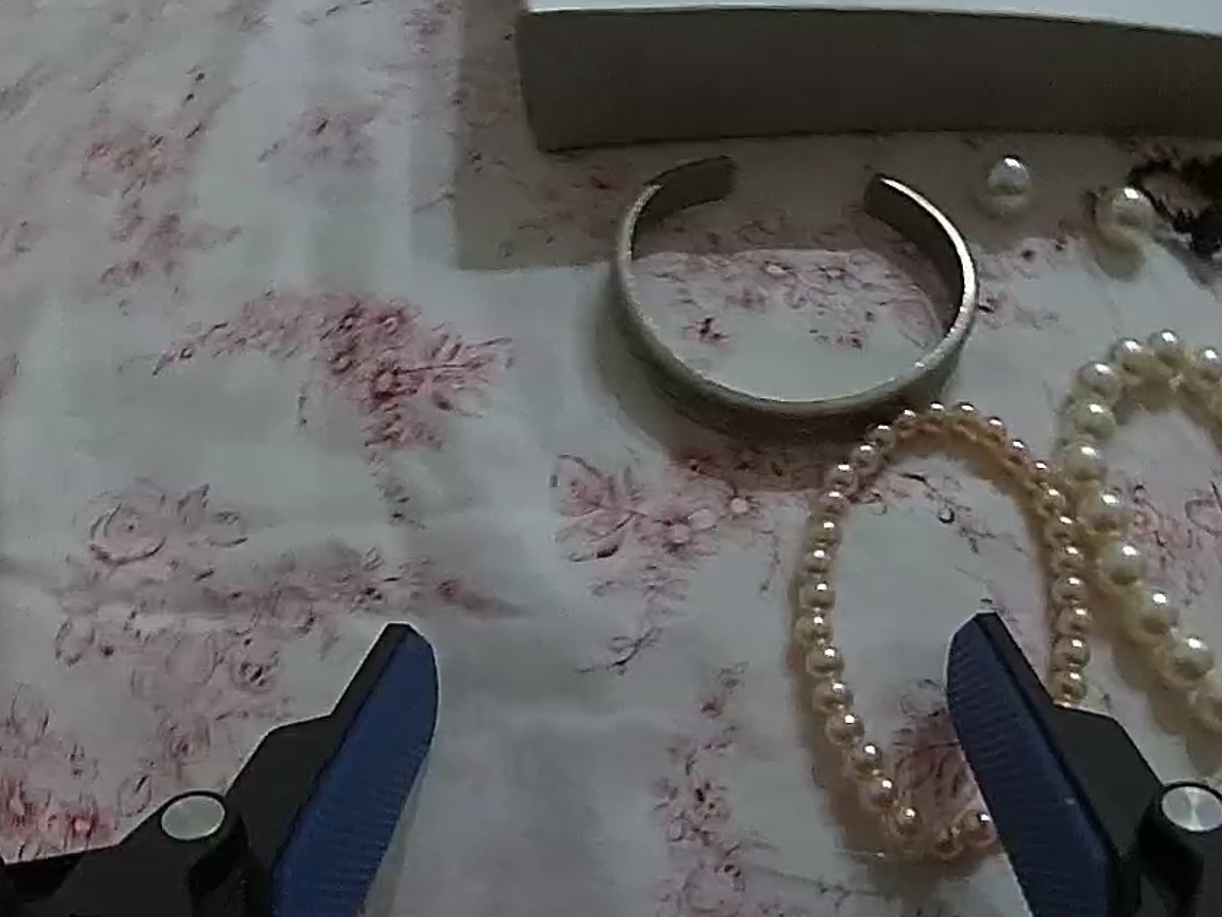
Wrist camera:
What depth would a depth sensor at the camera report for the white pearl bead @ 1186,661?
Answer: Around 0.119 m
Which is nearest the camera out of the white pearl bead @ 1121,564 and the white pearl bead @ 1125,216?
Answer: The white pearl bead @ 1121,564
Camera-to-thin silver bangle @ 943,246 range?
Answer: Around 0.169 m
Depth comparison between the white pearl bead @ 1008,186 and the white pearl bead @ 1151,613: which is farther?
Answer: The white pearl bead @ 1008,186
